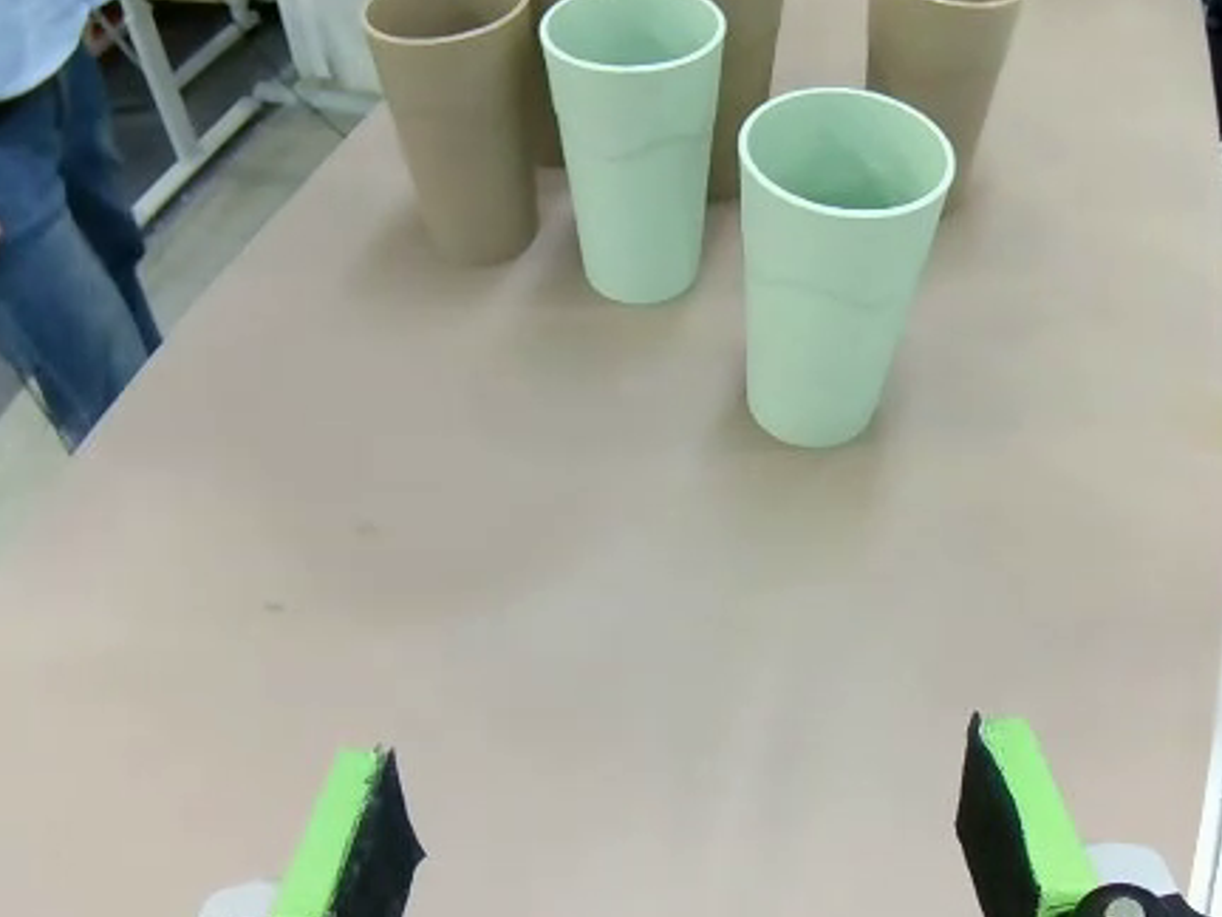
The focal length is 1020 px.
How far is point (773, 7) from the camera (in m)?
0.514
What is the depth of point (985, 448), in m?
0.496
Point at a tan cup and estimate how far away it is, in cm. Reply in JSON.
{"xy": [946, 4], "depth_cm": 47.0}
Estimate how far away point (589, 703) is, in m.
0.430
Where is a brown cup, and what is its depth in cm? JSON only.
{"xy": [479, 196], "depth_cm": 55.6}
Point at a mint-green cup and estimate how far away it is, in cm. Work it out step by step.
Pixel: (844, 168)
Edge pixels: (746, 270), (924, 264)
Apparent size = sqrt((924 - 746)^2 + (270 - 264)^2) = 178 px
Actual size ≈ 7.6 cm
Depth = focal length * actual size / apparent size = 1020 * 7.6 / 178 = 43.6 cm
